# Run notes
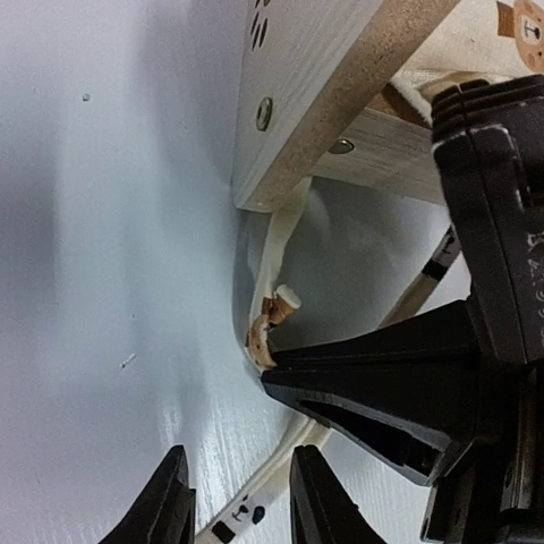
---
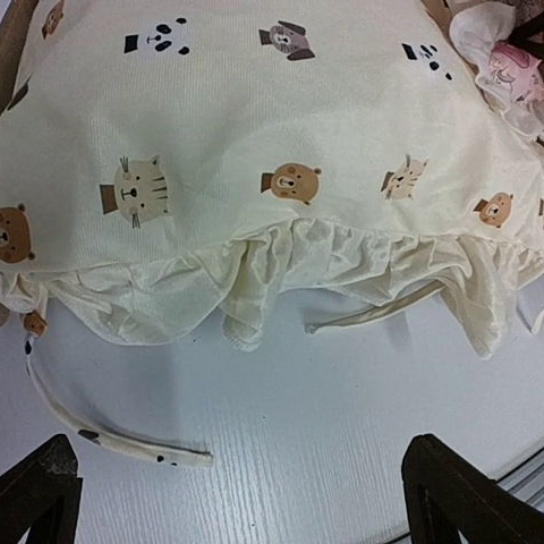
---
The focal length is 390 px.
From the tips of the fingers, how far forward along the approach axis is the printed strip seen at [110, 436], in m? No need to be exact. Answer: 0.11
